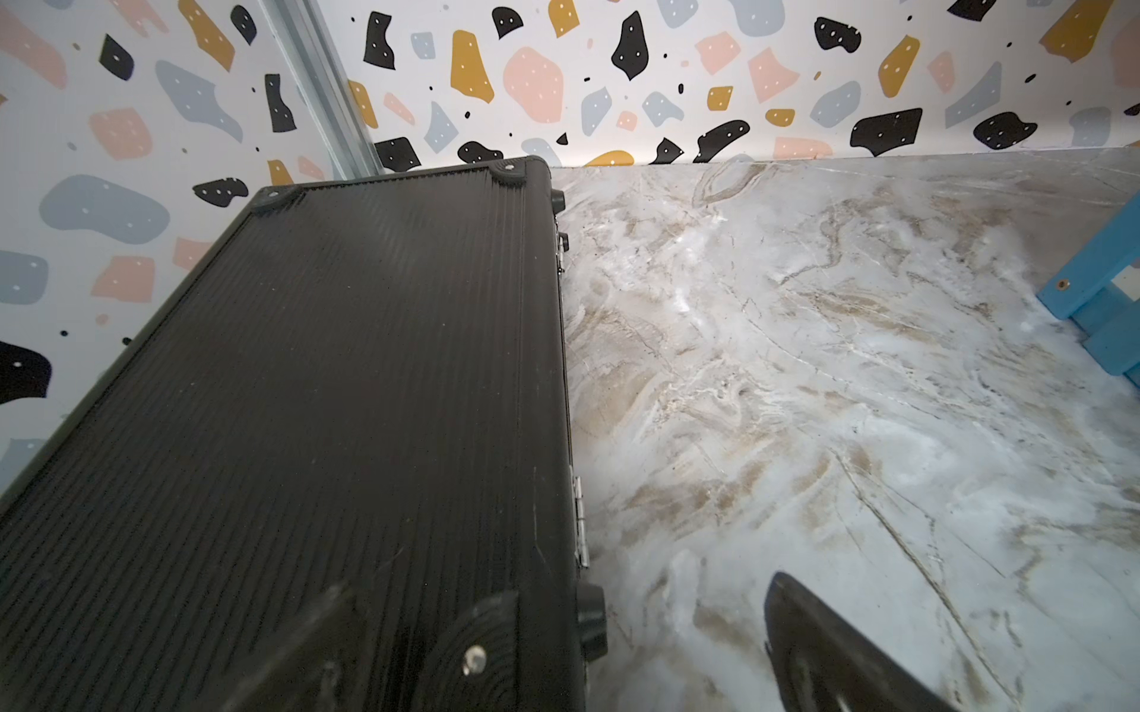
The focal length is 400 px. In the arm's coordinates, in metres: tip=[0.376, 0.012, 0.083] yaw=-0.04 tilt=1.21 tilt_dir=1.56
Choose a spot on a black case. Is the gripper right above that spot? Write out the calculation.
Black case: at (290, 527)
Going straight down, the gripper lands at: (566, 607)
Offset right in the picture: about -0.083 m
Offset up in the picture: about 0.022 m
Picture right, in the arm's axes = (cos(yaw), sin(yaw)) = (cos(-0.04), sin(-0.04)) = (0.999, -0.040)
Picture up, in the arm's axes = (-sin(yaw), cos(yaw)) = (0.040, 0.999)
Move = offset right * picture right + offset up * picture up = -0.083 * (0.999, -0.040) + 0.022 * (0.040, 0.999) = (-0.082, 0.025) m
Goal = tip + move = (0.376, 0.012) + (-0.082, 0.025) = (0.294, 0.037) m
Distance to move = sqrt((-0.082)^2 + 0.025^2) = 0.086 m
Lined up (within 0.02 m)? 0.086 >= 0.02, so no
